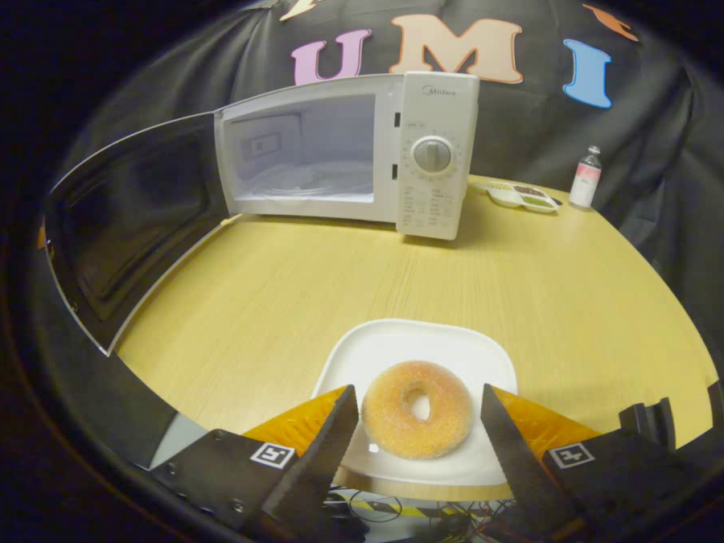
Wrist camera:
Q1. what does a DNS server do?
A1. It translates domain names into IP addresses.

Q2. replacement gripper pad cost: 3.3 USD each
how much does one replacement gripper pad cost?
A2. 3.3 USD

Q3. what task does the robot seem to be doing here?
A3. Probably putting a donut in the microwave

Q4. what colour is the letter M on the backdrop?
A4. The letter M is orange.

Q5. Which is nearer to the camera, would you say: the sugared donut at pixel (417, 407) or the white plate at pixel (414, 347)? Use a full sentence.
A5. Of the two, the sugared donut at pixel (417, 407) and the white plate at pixel (414, 347), the one nearest the camera is the sugared donut.

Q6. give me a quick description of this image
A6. A gripper is positioned over a donut on a white plate, with an open microwave, a divided dish and a bottle further back on a wooden table.

